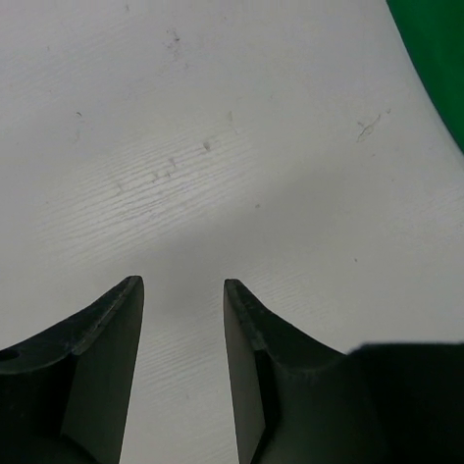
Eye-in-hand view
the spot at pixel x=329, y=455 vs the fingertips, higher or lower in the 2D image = lower
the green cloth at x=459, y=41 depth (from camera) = 30.1 cm
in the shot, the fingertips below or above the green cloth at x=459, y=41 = below
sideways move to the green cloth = right: 21.3 cm
